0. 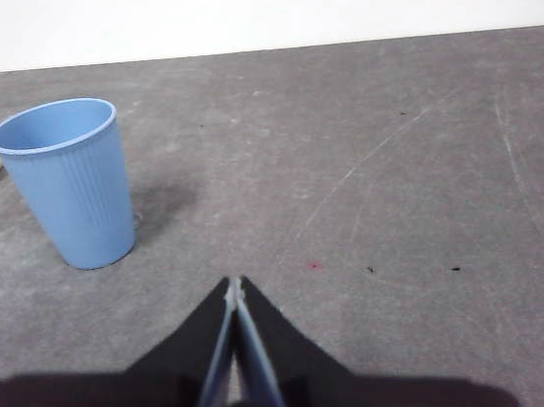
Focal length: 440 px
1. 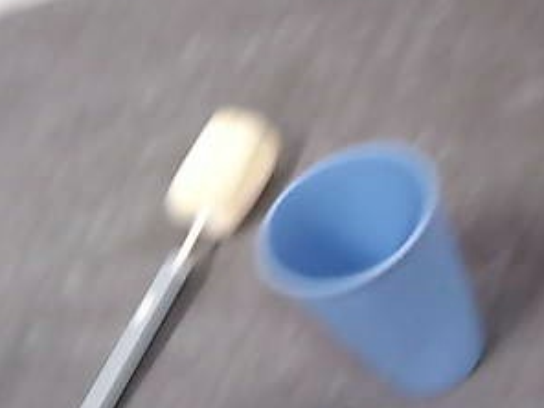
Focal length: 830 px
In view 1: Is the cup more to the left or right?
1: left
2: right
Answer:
2: right
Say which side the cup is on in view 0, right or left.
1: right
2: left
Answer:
2: left
